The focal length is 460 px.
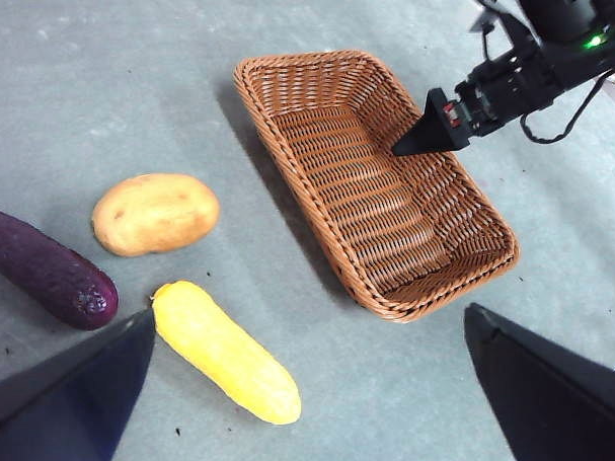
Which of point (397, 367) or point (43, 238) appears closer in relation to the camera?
point (43, 238)

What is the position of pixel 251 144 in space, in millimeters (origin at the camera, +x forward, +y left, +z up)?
(490, 59, 92)

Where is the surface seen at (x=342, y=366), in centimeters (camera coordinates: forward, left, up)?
(39.0, -3.0, -11.5)

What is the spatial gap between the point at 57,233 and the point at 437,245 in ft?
1.172

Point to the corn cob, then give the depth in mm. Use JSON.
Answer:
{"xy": [225, 351], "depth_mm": 323}

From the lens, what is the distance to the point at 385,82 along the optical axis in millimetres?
528

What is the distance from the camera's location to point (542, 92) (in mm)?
375

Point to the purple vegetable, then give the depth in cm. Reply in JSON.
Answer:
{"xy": [47, 271], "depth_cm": 31.1}

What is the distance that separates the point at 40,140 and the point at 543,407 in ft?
1.426

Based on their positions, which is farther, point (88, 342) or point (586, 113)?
point (586, 113)

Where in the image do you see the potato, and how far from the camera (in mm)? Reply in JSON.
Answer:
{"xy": [156, 215], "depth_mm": 347}

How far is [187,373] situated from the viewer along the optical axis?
1.130 feet

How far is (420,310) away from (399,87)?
0.901 feet

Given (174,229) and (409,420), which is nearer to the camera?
(174,229)

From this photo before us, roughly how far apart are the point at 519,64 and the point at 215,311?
1.034ft

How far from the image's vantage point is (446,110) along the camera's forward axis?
16.88 inches

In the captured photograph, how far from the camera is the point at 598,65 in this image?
347 millimetres

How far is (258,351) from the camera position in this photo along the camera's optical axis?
334 millimetres

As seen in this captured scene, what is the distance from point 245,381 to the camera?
31.7 centimetres

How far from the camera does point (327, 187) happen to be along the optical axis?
1.573ft
